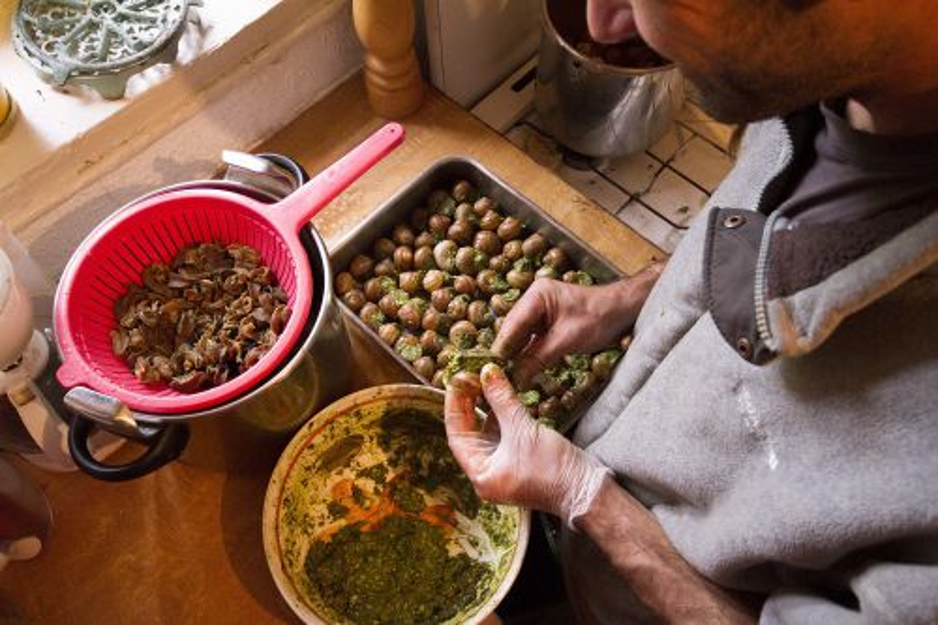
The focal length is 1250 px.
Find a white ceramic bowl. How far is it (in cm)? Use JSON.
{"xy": [344, 462], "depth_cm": 124.7}
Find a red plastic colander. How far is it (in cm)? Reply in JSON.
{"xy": [160, 244], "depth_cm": 116.9}
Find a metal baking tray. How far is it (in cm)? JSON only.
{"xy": [488, 188], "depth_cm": 141.3}
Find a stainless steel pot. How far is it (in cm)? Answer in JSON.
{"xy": [242, 415], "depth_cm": 109.6}
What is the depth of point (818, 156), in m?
0.991
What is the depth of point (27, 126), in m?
1.246
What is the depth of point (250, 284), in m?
1.160
